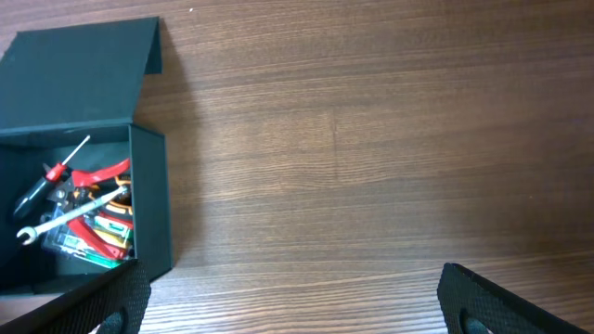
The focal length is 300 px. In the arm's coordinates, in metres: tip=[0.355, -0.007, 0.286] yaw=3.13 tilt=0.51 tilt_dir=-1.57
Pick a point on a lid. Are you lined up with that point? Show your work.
Lid: pixel (75, 68)
Where the gripper would land: (296, 211)
Gap right in the image ≈ -0.276 m
Gap up in the image ≈ 0.176 m
Image right, in the arm's axes = (cos(yaw), sin(yaw)) = (cos(3.13), sin(3.13)) = (-1.000, 0.012)
Image up, in the arm's axes = (-sin(yaw), cos(yaw)) = (-0.012, -1.000)
Move = gap right · image right + gap up · image up = -0.276 · (-1.000, 0.012) + 0.176 · (-0.012, -1.000) = (0.274, -0.179) m
Target = tip + move = (0.355, -0.007) + (0.274, -0.179) = (0.629, -0.186) m
Length of the move = √(0.274² + (-0.179)²) = 0.327 m
Lined up (within 0.02 m)? 0.327 ≥ 0.02, so no
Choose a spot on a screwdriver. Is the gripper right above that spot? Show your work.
Screwdriver: pixel (44, 186)
Where the gripper would land: (296, 211)
Gap right in the image ≈ -0.322 m
Gap up in the image ≈ 0.029 m
Image right, in the arm's axes = (cos(yaw), sin(yaw)) = (cos(3.13), sin(3.13)) = (-1.000, 0.012)
Image up, in the arm's axes = (-sin(yaw), cos(yaw)) = (-0.012, -1.000)
Move = gap right · image right + gap up · image up = -0.322 · (-1.000, 0.012) + 0.029 · (-0.012, -1.000) = (0.322, -0.033) m
Target = tip + move = (0.355, -0.007) + (0.322, -0.033) = (0.677, -0.040) m
Length of the move = √(0.322² + (-0.033)²) = 0.324 m
Lined up (within 0.02 m)? 0.324 ≥ 0.02, so no
